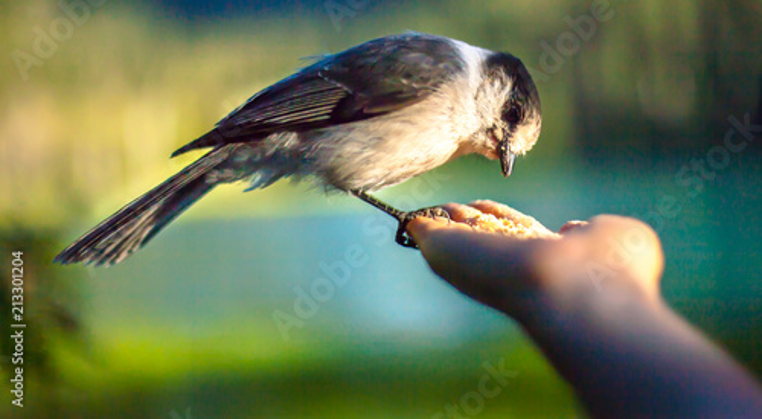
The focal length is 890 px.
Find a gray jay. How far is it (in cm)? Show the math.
Pixel: (348, 134)
Edge pixels: (55, 258), (526, 75)
Span in the image = sqrt((526 - 55)^2 + (258 - 75)^2) = 505 px
True span: about 24.0 cm
Distance from the camera = focal length * true span / span in the image = 890 * 24.0 / 505 = 42.3 cm
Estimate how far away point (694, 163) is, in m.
0.58
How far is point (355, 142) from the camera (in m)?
0.41
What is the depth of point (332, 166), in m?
0.42
